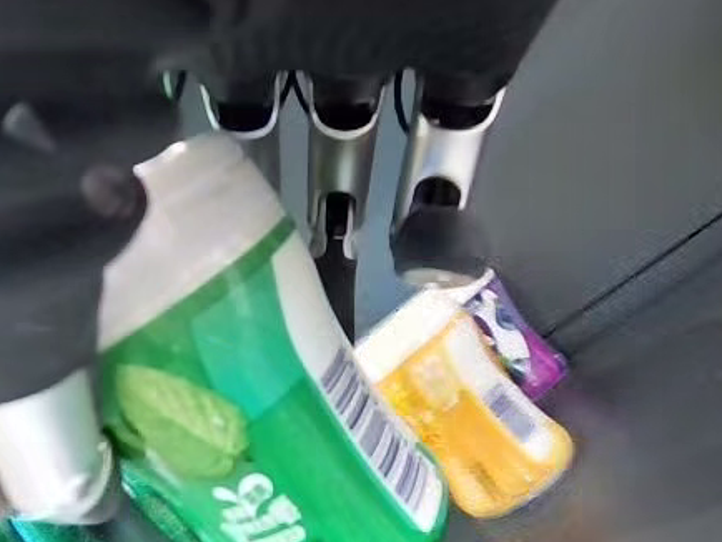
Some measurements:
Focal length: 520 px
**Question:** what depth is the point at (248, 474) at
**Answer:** 8.2 cm

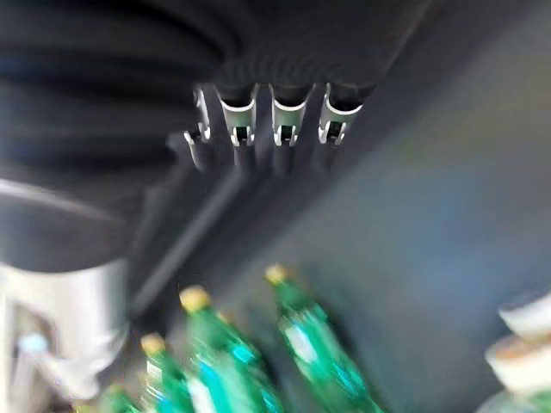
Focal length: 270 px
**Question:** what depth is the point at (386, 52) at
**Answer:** 6.5 cm

